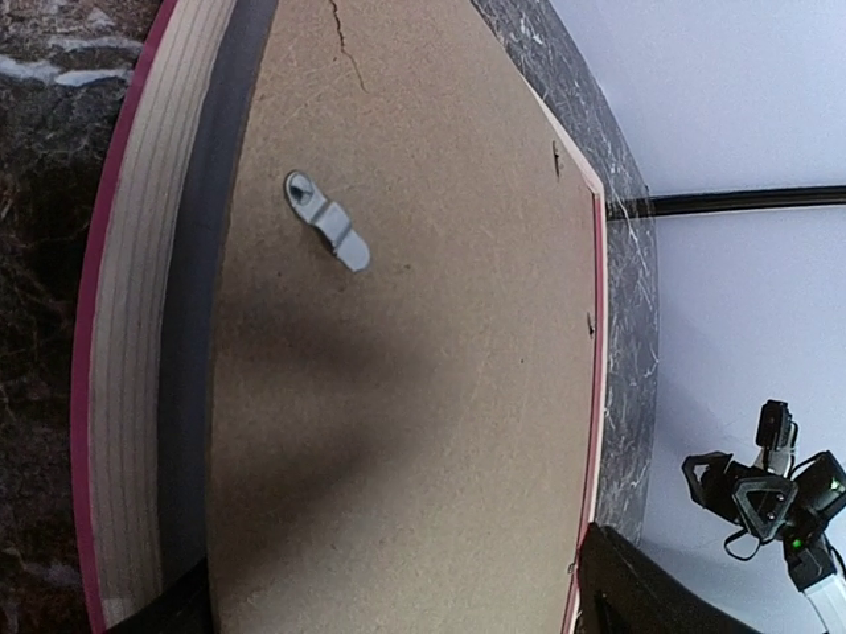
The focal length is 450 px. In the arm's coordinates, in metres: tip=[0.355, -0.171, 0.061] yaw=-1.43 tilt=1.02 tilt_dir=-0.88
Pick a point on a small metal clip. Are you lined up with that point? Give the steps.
Small metal clip: at (319, 211)
Going straight down, the gripper lands at: (350, 535)
Offset right in the image ≈ -0.009 m
Offset up in the image ≈ 0.079 m
Image right, in the arm's axes = (cos(yaw), sin(yaw)) = (cos(-1.43), sin(-1.43)) = (0.140, -0.990)
Image up, in the arm's axes = (-sin(yaw), cos(yaw)) = (0.990, 0.140)
Move = offset right × image right + offset up × image up = -0.009 × (0.140, -0.990) + 0.079 × (0.990, 0.140) = (0.077, 0.020) m
New position = tip + move = (0.355, -0.171) + (0.077, 0.020) = (0.432, -0.151) m
Length of the move = √(0.077² + 0.020²) = 0.080 m
Lined up (within 0.02 m)? 0.080 ≥ 0.02, so no
